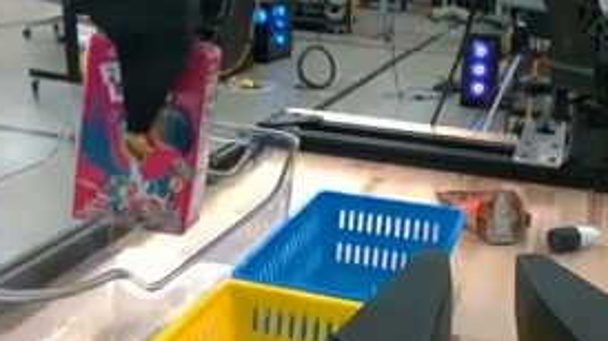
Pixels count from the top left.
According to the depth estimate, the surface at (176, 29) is forty centimetres from the camera.
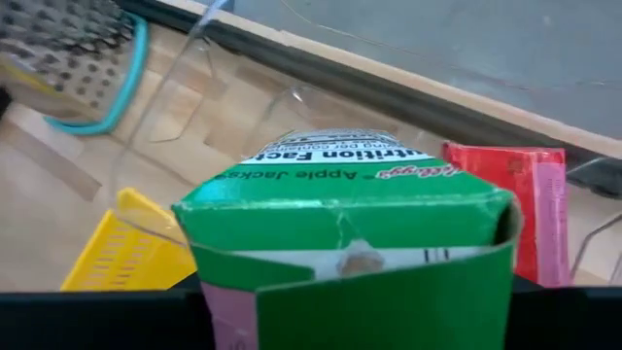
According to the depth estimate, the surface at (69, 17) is twenty-nine centimetres from the camera.
